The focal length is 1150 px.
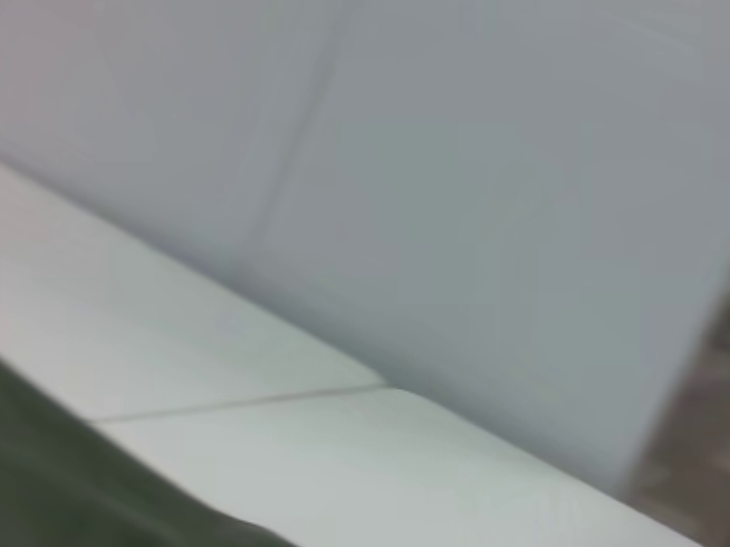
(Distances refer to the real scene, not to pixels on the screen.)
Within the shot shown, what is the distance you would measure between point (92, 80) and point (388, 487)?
23.41 inches

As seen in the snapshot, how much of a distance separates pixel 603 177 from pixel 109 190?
47.9 centimetres

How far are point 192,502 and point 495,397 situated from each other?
434 millimetres

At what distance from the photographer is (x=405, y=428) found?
32.94 inches

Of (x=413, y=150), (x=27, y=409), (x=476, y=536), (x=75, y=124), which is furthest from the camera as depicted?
(x=75, y=124)

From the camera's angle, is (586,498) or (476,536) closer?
(476,536)

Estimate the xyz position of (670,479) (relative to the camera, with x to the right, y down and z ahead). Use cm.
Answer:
(99.0, 67.3, 378.3)

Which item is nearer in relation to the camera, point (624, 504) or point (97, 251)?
point (624, 504)

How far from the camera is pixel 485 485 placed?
77.9 cm

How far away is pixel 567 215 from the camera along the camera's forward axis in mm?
915

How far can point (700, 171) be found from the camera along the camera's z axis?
2.857 feet

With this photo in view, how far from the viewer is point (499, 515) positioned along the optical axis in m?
0.729

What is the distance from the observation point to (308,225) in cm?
102.0

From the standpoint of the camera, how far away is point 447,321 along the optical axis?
3.150ft

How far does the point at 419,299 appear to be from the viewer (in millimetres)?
972

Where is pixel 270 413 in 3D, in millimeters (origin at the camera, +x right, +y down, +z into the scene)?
(-62, 92, 756)

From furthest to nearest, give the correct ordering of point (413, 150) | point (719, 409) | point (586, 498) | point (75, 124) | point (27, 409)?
point (719, 409)
point (75, 124)
point (413, 150)
point (586, 498)
point (27, 409)

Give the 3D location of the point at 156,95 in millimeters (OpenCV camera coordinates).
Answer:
(-195, -166, 1091)

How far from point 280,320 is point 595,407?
0.278 meters

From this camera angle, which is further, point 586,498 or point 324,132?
point 324,132

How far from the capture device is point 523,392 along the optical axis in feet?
3.051

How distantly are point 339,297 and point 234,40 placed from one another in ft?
0.829

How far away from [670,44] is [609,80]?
50 millimetres
